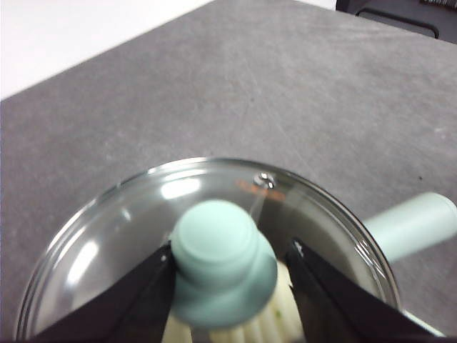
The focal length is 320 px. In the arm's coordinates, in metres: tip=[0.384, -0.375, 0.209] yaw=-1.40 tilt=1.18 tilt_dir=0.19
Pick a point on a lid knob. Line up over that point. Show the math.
Lid knob: pixel (223, 261)
Going straight down, the gripper lands at: (236, 249)
Gap right in the image ≈ -0.004 m
Gap up in the image ≈ -0.011 m
Image right, in the arm's axes = (cos(yaw), sin(yaw)) = (cos(-1.40), sin(-1.40)) = (0.170, -0.985)
Image up, in the arm's axes = (-sin(yaw), cos(yaw)) = (0.985, 0.170)
Move = gap right × image right + gap up × image up = -0.004 × (0.170, -0.985) + (-0.011) × (0.985, 0.170) = (-0.012, 0.002) m
Target = tip + move = (0.384, -0.375) + (-0.012, 0.002) = (0.372, -0.373) m
Distance to move = √((-0.012)² + 0.002²) = 0.012 m
Lined up before moving (within 0.02 m)? 0.012 < 0.02, so yes
